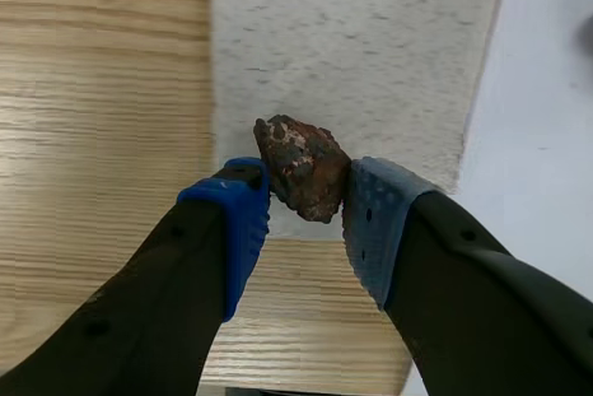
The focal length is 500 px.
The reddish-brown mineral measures 2.4 cm across.
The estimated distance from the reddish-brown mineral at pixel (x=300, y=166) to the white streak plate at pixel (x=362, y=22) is 3.8 cm.
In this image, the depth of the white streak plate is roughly 10.7 cm.
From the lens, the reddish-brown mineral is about 12.7 cm away.
